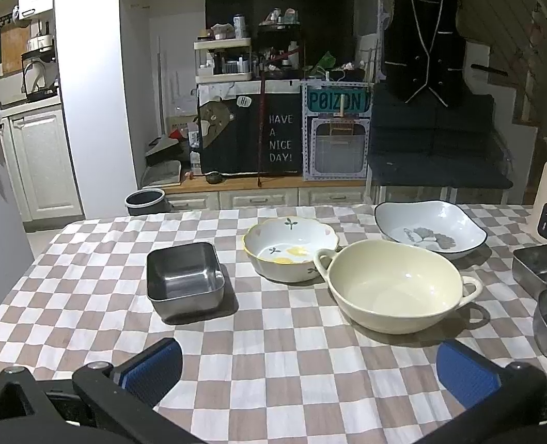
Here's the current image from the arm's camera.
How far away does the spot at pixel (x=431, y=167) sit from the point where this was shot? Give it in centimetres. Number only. 202
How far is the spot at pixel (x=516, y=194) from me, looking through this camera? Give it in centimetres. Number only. 229
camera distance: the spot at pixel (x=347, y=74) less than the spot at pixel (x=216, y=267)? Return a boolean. False
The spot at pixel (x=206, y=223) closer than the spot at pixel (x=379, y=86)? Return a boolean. True
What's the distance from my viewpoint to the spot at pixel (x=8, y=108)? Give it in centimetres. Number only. 209
